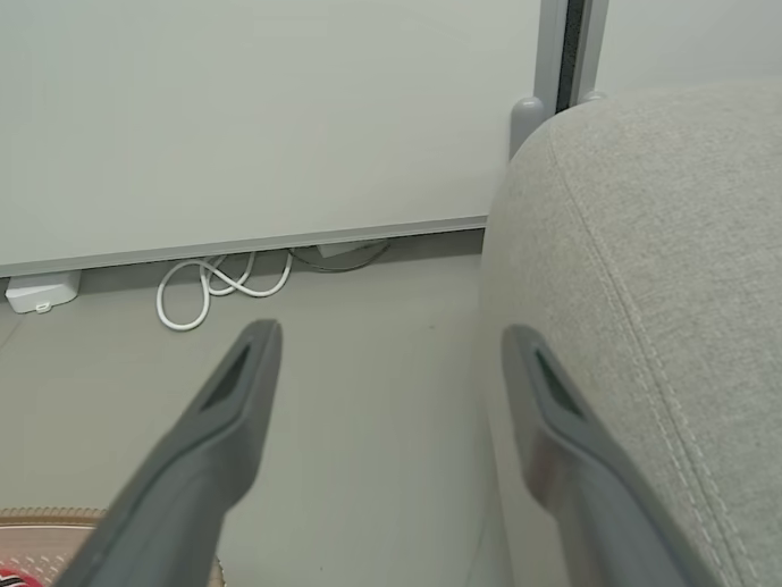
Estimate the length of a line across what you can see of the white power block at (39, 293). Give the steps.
Physical size ≈ 9.7 cm
Opposite edges: (7, 297), (77, 289)
Size in pixels = √((77 − 7)² + (297 − 289)²) = 70 px
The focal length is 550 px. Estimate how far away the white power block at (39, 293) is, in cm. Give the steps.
Distance from the camera = focal length × physical size / size in pixels = 550 × 9.7 / 70 = 76.2 cm
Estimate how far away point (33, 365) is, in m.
0.725
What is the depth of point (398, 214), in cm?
75.2
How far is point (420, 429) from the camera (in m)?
0.604
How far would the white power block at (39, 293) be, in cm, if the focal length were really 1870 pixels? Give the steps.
Distance from the camera = focal length × physical size / size in pixels = 1870 × 9.7 / 70 = 259.1 cm
